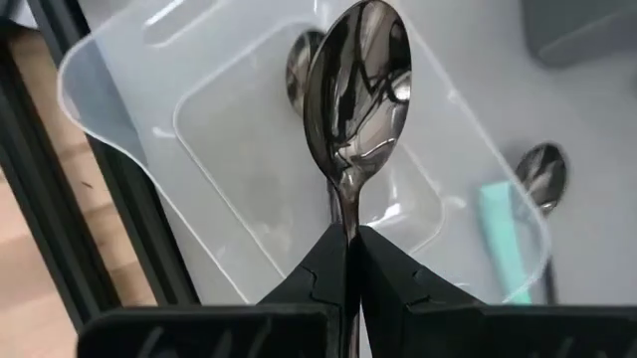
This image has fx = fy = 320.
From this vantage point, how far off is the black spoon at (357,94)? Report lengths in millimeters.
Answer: Depth: 89 mm.
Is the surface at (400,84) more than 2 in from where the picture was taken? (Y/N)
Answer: Y
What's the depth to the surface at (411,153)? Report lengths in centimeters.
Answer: The depth is 21.4 cm.
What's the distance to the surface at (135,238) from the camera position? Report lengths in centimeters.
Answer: It's 20.1 cm away.
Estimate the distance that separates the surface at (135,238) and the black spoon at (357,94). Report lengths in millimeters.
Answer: Straight line: 179 mm.
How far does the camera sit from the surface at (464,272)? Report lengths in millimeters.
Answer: Somewhere near 221 mm.
